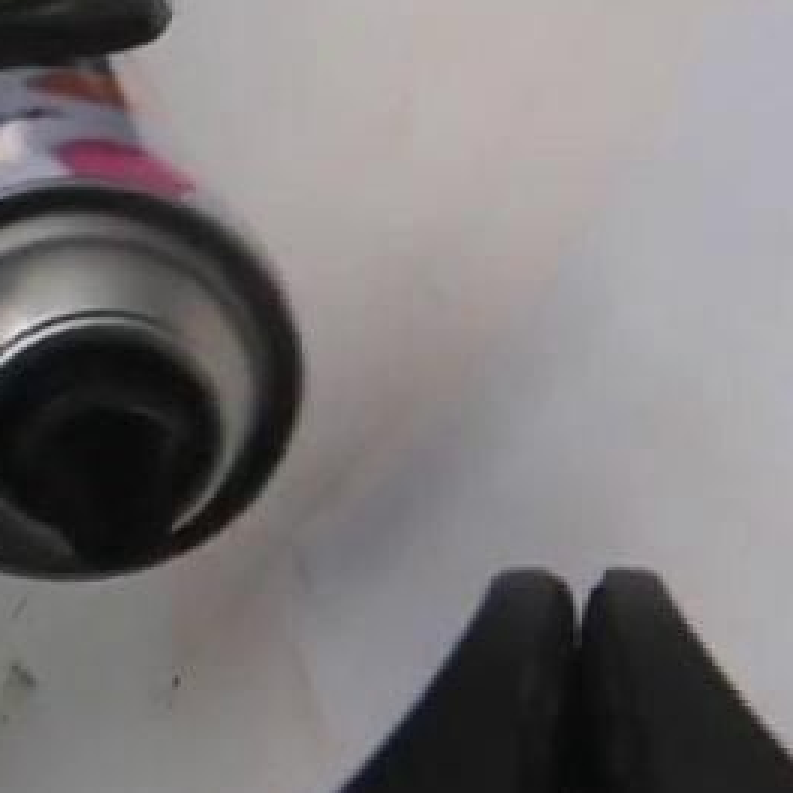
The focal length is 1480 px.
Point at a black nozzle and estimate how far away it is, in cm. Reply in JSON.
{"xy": [107, 429], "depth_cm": 19.7}
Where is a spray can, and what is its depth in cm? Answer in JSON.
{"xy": [70, 357], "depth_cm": 19.5}
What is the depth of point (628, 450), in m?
0.364
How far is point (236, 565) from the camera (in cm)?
48.5
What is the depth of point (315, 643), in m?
0.428
